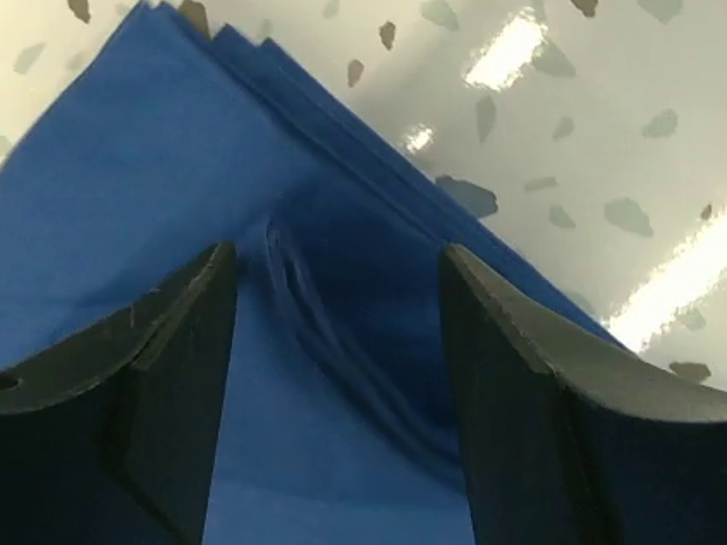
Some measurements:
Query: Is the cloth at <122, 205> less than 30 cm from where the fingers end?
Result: yes
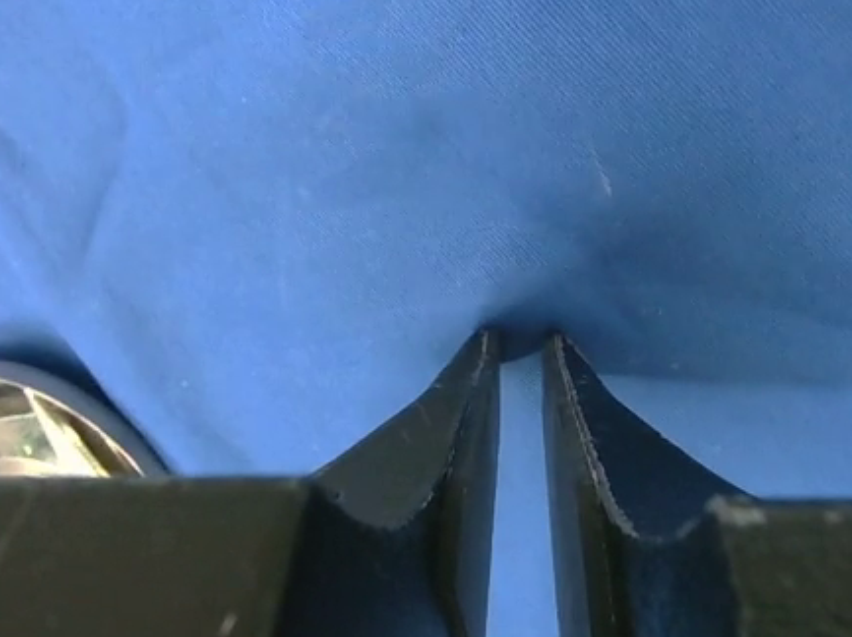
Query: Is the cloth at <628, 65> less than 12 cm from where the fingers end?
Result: yes
